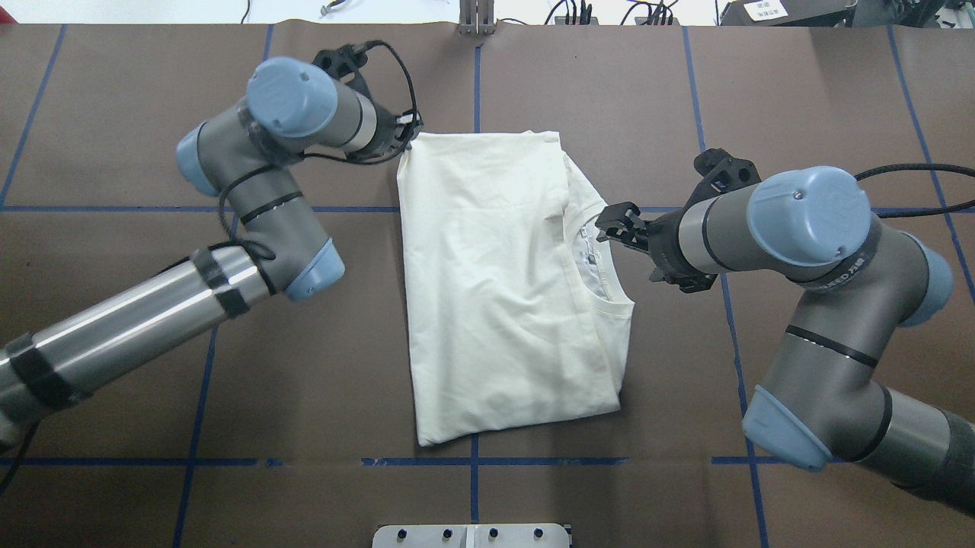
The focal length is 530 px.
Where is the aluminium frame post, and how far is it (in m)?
(476, 17), 0.987 m
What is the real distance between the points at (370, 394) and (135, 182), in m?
0.556
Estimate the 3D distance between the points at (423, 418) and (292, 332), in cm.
24.7
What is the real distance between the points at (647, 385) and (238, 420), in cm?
60.0
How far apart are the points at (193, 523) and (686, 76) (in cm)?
108.6
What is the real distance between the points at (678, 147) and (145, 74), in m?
0.983
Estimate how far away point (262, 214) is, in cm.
57.5
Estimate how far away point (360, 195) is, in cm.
90.2
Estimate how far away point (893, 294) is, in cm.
43.2
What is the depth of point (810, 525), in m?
0.734
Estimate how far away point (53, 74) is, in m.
0.985
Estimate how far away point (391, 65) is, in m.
1.010
